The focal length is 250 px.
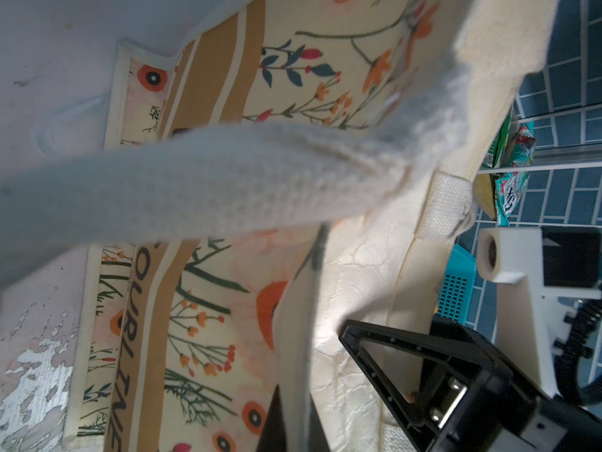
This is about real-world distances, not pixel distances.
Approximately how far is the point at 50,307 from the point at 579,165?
964 millimetres

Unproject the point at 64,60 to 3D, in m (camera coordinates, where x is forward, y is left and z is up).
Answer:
(0.213, 0.199, 0.130)

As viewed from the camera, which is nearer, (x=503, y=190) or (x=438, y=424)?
(x=438, y=424)

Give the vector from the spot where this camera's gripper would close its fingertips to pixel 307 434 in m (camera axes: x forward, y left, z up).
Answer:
(-0.027, -0.006, 0.005)

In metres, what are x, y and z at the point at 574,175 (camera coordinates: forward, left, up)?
(0.637, -0.655, 0.112)

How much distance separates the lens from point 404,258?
0.181 metres

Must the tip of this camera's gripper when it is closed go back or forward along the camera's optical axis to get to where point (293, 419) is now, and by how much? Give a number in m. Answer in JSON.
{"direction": "back", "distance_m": 0.023}

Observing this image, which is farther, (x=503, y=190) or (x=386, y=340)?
(x=503, y=190)

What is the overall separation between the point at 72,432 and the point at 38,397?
0.050 m

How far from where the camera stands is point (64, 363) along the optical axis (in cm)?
22.7

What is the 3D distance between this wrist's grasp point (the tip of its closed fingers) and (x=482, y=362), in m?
0.110

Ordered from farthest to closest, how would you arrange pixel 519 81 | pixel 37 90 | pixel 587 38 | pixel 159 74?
pixel 587 38 > pixel 159 74 > pixel 37 90 > pixel 519 81

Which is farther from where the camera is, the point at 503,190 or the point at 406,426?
the point at 503,190

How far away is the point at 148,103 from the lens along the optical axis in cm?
25.4

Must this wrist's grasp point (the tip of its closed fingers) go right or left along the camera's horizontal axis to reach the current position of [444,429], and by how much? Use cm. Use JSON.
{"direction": "right", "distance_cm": 7.7}

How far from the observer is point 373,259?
17.7 cm

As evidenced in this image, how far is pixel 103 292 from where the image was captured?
24.2 cm

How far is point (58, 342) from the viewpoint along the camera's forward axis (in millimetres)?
223

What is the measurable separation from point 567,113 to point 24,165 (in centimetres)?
86.9

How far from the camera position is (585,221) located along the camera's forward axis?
24.31 inches

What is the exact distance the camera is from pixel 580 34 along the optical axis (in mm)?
396

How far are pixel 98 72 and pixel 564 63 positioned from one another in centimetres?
66.5

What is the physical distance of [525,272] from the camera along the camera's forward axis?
0.130 meters

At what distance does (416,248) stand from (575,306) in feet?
0.259

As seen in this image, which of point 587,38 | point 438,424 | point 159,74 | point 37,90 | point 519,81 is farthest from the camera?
point 587,38

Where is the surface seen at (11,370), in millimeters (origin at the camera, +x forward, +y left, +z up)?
(205, 253, -117)

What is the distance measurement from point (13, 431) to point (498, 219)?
728 mm
